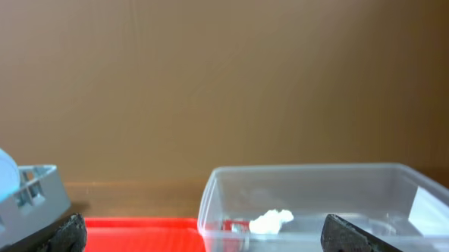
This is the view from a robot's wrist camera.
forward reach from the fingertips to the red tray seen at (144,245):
23.2 cm
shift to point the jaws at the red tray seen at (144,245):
Left 10.4 cm, down 27.6 cm
